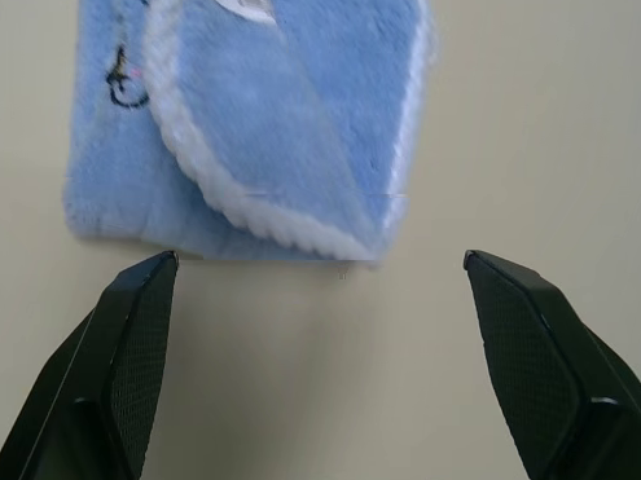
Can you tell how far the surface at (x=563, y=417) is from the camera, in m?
0.082 m

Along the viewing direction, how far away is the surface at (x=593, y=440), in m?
0.079 m

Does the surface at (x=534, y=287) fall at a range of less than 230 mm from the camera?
yes

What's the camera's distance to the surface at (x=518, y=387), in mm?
99 mm

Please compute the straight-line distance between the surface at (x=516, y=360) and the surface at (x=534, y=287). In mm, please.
14 mm

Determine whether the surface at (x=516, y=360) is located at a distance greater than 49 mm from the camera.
yes

